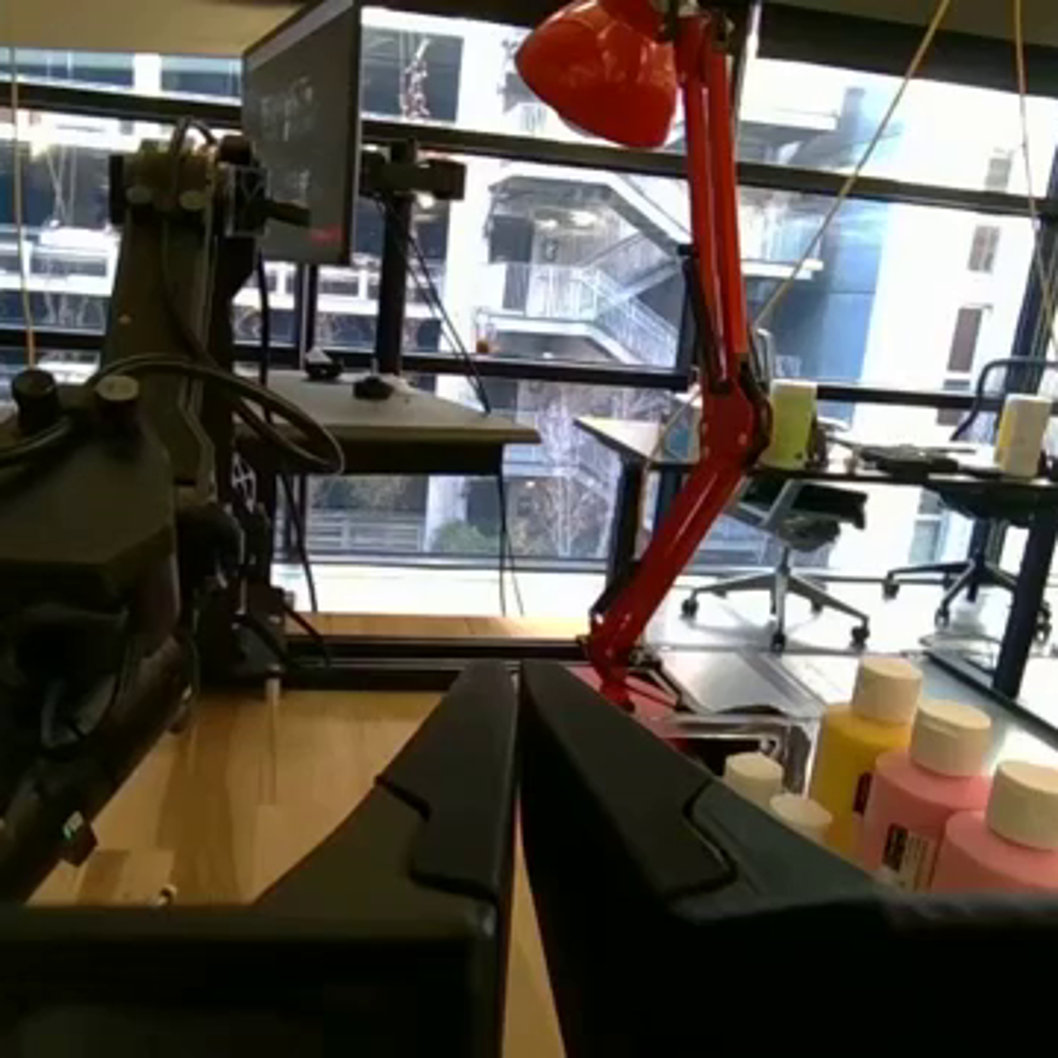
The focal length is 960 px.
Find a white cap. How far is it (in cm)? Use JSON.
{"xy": [1035, 806], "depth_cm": 32.4}
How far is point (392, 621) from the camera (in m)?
0.928
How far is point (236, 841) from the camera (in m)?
0.545
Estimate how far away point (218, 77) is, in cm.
330.7
